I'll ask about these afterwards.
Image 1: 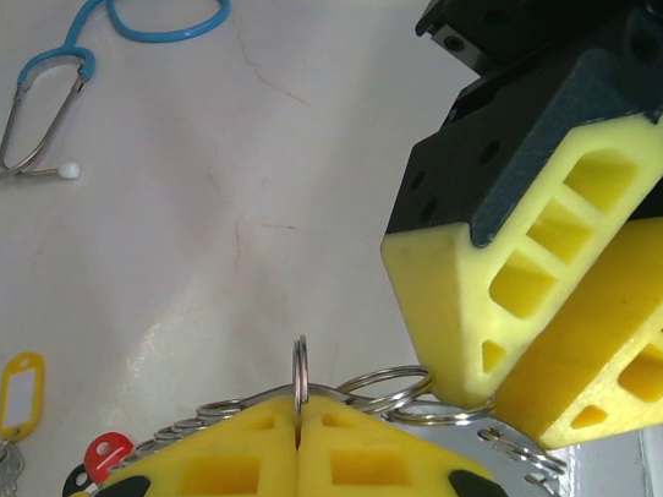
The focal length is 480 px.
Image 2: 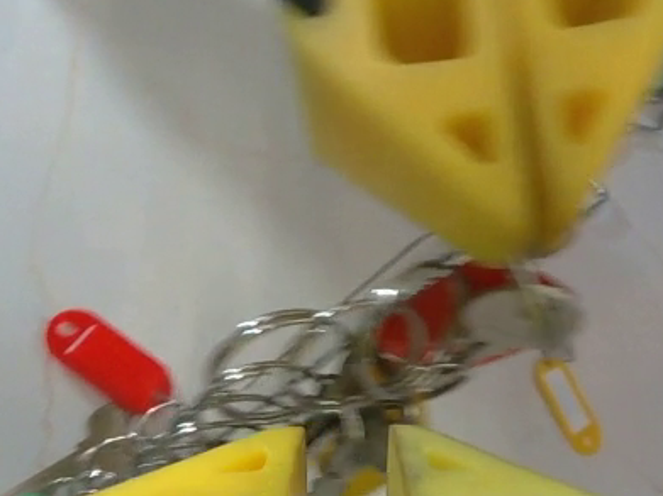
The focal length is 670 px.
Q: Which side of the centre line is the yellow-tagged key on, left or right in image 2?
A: right
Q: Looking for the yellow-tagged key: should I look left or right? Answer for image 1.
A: left
